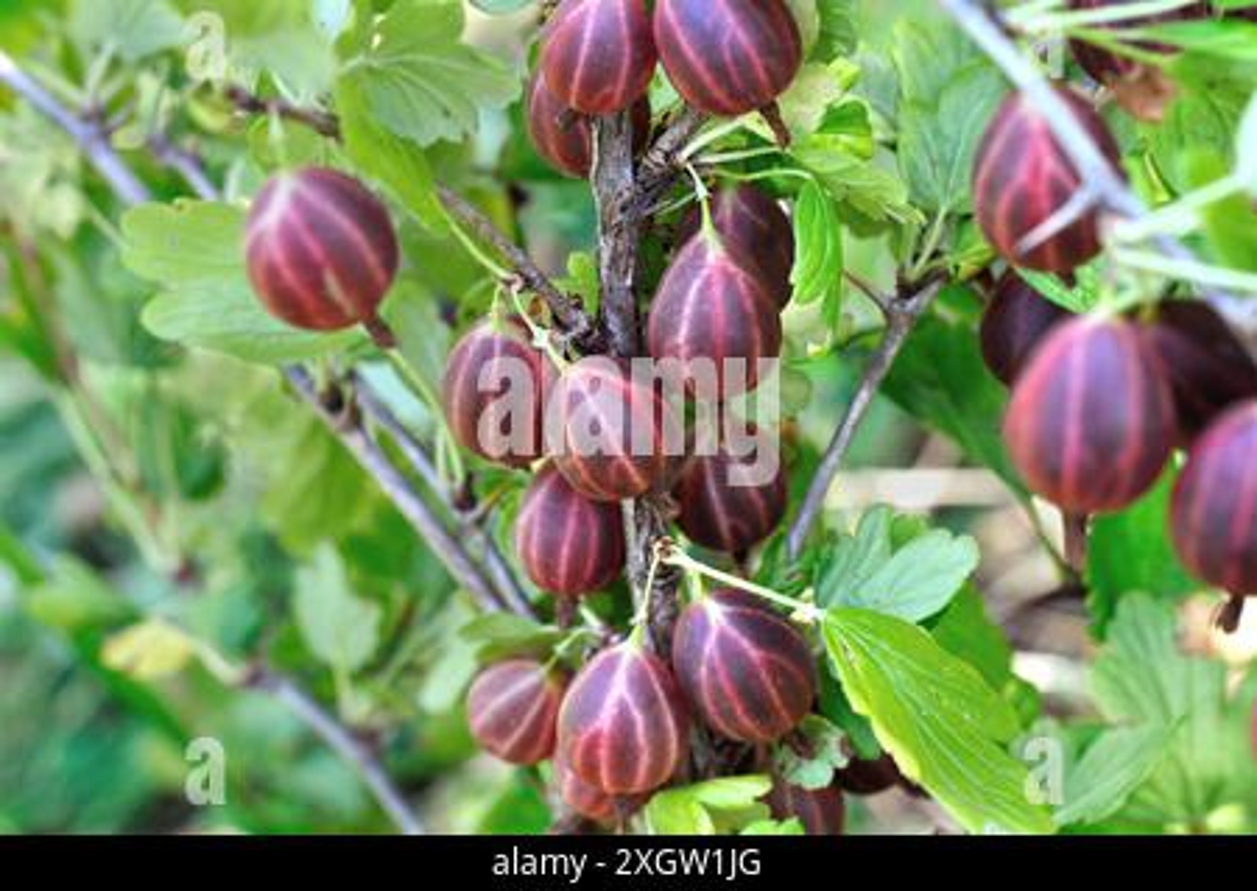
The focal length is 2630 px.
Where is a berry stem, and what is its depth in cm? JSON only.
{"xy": [736, 582], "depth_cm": 33.8}
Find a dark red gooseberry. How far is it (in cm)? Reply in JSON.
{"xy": [1090, 417], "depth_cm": 26.1}
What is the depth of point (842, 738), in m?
0.365
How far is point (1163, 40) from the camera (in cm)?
29.1
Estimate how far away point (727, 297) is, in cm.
32.1
